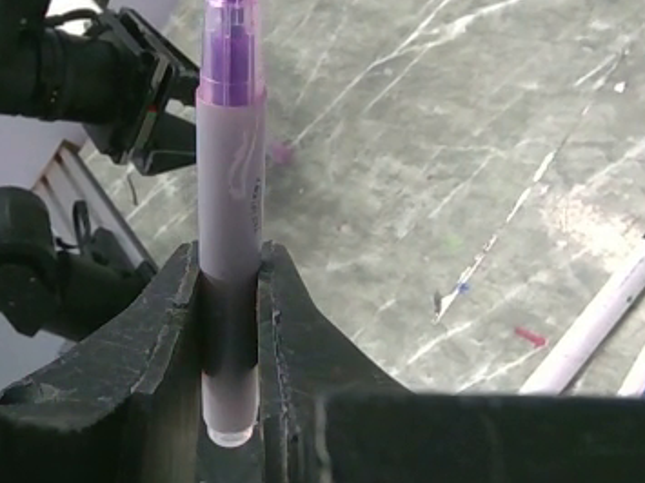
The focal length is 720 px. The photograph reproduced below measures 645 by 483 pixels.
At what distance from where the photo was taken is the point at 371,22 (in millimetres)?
503

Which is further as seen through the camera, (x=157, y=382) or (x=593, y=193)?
(x=593, y=193)

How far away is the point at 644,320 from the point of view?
1.020 ft

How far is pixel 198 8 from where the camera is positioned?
2.293 feet

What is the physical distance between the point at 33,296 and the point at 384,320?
24.2 cm

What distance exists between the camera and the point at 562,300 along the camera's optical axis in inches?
13.26

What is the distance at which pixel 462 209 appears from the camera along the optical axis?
39.1cm

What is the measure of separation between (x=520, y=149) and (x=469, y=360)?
11.3 cm

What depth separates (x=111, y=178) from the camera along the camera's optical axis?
676 mm

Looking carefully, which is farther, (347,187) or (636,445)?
(347,187)

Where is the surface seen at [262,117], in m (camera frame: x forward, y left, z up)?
(0.111, 0.010, 0.020)

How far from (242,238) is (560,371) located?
0.779 ft

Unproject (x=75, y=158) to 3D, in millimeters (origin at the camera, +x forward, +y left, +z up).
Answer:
(748, 268, 89)

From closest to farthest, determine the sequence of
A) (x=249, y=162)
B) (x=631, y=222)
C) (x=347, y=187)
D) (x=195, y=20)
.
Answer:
(x=249, y=162)
(x=631, y=222)
(x=347, y=187)
(x=195, y=20)

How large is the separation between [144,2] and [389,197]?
0.46 metres

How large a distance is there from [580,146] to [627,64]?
4.7cm

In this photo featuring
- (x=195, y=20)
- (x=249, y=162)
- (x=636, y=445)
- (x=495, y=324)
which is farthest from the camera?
(x=195, y=20)

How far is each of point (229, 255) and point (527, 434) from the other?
0.296ft

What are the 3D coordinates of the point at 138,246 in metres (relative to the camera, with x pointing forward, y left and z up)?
(0.595, 0.156, -0.004)

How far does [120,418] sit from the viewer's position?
0.207 feet

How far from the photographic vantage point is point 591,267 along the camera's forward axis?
333mm

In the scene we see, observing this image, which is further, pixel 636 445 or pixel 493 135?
pixel 493 135

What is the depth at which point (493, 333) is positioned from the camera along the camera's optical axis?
0.35 meters
